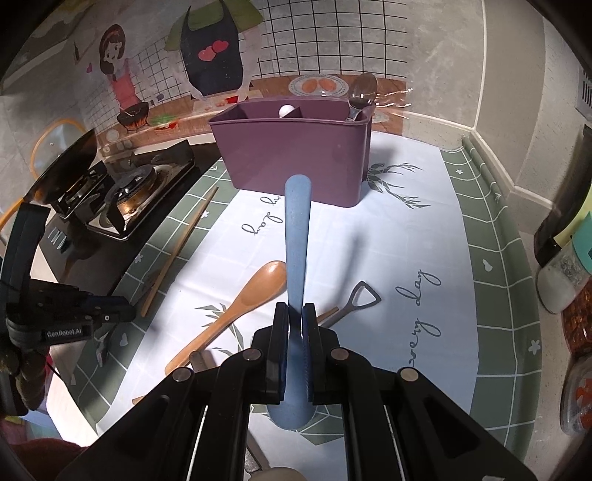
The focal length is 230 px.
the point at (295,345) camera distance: 12 cm
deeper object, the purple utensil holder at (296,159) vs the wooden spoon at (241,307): the purple utensil holder
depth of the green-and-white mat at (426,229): 22 cm
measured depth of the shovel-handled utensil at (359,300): 18 cm
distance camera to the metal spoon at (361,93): 20 cm
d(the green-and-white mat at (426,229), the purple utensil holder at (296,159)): 16 cm
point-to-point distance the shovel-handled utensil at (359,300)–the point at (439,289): 8 cm
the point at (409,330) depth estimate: 16 cm
